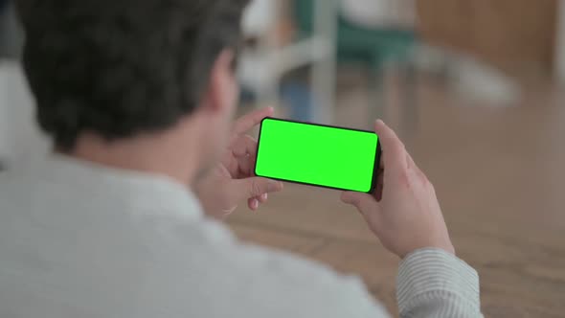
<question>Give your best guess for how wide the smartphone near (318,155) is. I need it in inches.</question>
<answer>2.9 in</answer>
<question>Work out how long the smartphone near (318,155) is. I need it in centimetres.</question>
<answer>It comes to about 15.0 cm.</answer>
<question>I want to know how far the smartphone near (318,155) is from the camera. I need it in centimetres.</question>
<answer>The smartphone near (318,155) sits about 162.8 cm away.</answer>
